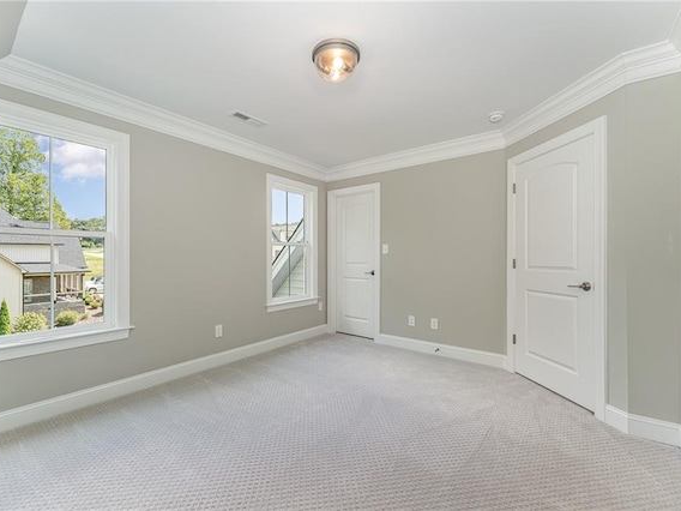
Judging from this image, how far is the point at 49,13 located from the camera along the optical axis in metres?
1.64

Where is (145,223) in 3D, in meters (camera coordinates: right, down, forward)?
(-1.68, -0.27, 2.74)

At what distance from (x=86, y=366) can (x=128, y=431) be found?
707 millimetres

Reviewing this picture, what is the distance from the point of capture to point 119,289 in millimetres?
2570

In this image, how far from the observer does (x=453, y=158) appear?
12.2ft

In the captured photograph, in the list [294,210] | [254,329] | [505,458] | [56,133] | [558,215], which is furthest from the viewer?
[294,210]

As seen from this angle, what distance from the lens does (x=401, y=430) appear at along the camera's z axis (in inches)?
85.1

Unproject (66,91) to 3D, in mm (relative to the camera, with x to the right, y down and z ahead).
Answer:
(-1978, -1179, 2270)

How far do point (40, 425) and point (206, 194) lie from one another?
2171mm

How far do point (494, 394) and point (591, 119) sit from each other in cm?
222

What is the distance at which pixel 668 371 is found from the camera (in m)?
2.05

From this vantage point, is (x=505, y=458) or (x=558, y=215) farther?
(x=558, y=215)

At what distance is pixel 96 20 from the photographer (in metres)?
1.69

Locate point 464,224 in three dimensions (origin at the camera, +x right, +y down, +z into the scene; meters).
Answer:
(1.36, -0.34, 3.65)

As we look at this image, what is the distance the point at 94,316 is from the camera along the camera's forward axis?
250 centimetres

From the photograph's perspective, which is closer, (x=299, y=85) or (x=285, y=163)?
(x=299, y=85)

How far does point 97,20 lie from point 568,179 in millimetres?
3300

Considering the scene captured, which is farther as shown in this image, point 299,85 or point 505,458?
point 299,85

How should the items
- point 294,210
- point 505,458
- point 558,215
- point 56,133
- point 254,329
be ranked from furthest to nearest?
point 294,210
point 254,329
point 558,215
point 56,133
point 505,458

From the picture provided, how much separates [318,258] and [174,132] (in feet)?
7.87

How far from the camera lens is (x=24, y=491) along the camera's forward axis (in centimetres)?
151

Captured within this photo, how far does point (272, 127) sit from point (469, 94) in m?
1.77

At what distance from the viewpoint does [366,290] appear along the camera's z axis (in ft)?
14.8
